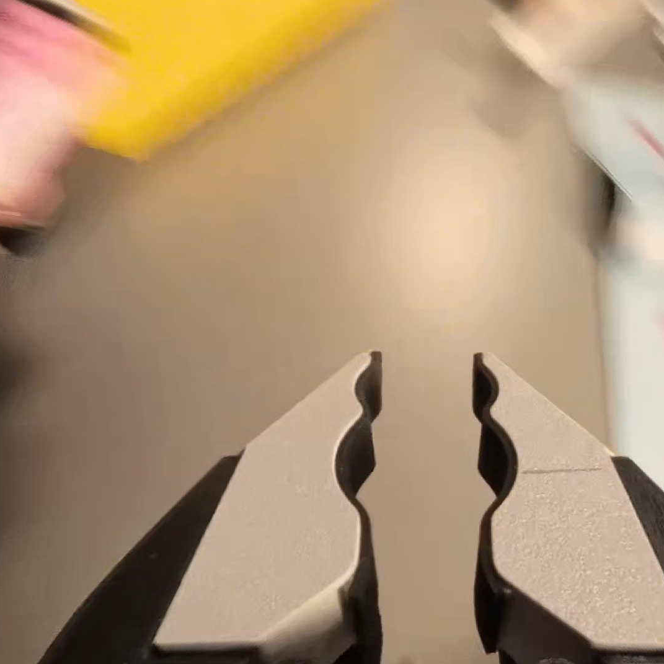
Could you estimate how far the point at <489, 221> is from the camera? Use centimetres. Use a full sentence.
Seen from the camera, the point at <489, 221> lies at a depth of 32.6 cm.

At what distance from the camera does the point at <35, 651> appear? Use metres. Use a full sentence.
Relative to the camera, the point at <35, 651> sits at a depth of 0.219 m.

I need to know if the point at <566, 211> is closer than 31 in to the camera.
Yes.

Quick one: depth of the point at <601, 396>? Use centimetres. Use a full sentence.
The point at <601, 396> sits 26.6 cm from the camera.

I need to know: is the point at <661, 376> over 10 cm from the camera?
Yes.

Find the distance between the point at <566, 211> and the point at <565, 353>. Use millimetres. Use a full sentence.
The estimated distance from the point at <565, 353> to the point at <566, 211> is 109 mm.

